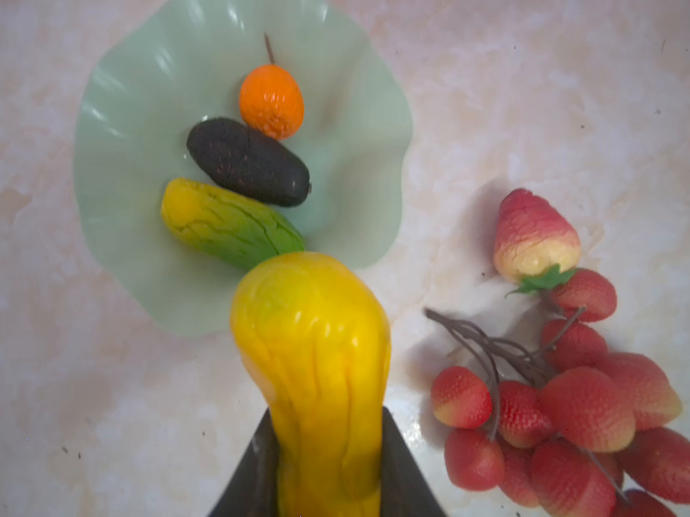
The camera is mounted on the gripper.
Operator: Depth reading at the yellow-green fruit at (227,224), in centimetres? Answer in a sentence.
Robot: It's 18.7 cm away.
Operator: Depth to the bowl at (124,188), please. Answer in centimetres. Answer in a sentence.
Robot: The bowl at (124,188) sits about 19.8 cm away.
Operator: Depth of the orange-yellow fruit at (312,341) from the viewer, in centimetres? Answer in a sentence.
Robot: It's roughly 6.3 cm from the lens.
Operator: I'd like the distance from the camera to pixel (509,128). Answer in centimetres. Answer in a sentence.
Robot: It's about 25.7 cm away.
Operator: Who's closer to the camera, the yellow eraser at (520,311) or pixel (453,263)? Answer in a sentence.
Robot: No yellow eraser in view, so I can't say.
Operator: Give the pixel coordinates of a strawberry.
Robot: (534,237)
